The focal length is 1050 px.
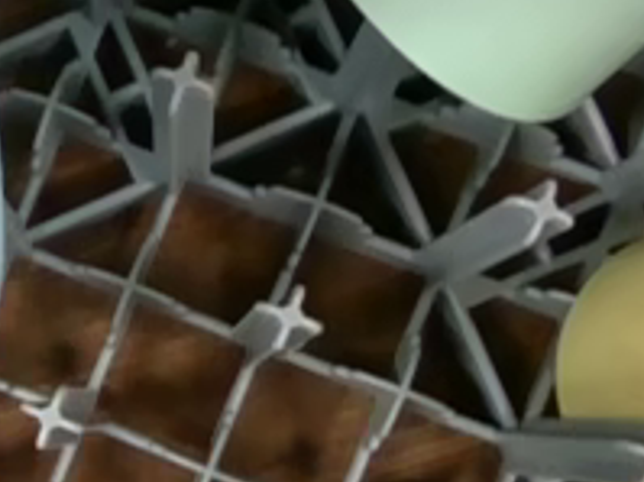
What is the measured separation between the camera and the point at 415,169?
314 mm

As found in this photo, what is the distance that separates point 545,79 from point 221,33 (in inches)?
3.97

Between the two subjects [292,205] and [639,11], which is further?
[292,205]

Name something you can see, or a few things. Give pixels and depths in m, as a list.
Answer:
- grey dishwasher rack (137, 438): 0.282 m

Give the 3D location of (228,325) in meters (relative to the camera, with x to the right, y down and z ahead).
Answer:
(-0.027, 0.024, 0.305)

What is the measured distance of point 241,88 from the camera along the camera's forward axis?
0.312 m

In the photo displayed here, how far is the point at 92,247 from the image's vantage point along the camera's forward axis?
30.2 centimetres

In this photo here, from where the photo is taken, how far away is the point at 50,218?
0.983 feet

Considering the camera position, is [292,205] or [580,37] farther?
[292,205]

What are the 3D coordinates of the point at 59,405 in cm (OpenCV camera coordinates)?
(-6.8, 4.3, 27.0)

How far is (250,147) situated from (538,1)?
0.100m

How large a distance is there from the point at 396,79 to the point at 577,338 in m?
0.079

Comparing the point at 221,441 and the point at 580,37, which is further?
the point at 221,441

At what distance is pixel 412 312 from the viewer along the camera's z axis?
29.9 cm

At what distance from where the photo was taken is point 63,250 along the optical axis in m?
0.300

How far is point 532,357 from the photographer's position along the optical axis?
311 mm

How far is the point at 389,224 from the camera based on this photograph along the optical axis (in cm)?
31.1
